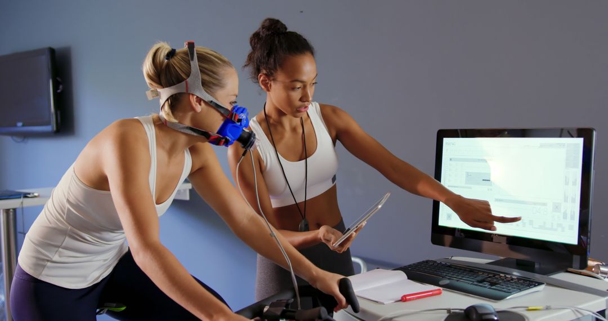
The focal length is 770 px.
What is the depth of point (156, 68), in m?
2.342
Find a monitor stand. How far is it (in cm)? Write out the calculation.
Position in the image: (530, 266)
Opposite edges: (486, 263), (567, 268)
Size in pixels = √((567 - 486)² + (268 - 263)²) = 81 px
Real size ≈ 25.6 cm
Depth = focal length × real size / size in pixels = 770 × 25.6 / 81 = 243.4 cm
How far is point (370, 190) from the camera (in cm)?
356.3
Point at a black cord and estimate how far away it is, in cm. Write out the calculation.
Position in the image: (283, 169)
Opposite edges: (265, 104), (305, 218)
Size in pixels = √((305 - 265)² + (218 - 104)²) = 121 px
Real size ≈ 44.0 cm
Depth = focal length × real size / size in pixels = 770 × 44.0 / 121 = 280.0 cm
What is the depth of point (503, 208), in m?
2.415
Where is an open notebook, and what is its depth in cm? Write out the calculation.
Position in the image: (386, 285)
Opposite edges: (351, 282), (438, 288)
Size in pixels = √((438 - 351)² + (288 - 282)²) = 87 px
Real size ≈ 25.8 cm
Depth = focal length × real size / size in pixels = 770 × 25.8 / 87 = 228.3 cm
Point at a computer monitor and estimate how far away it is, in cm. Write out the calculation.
Position in the image: (521, 192)
Opposite edges: (436, 159), (589, 222)
Size in pixels = √((589 - 436)² + (222 - 159)²) = 165 px
Real size ≈ 51.0 cm
Depth = focal length × real size / size in pixels = 770 × 51.0 / 165 = 238.0 cm
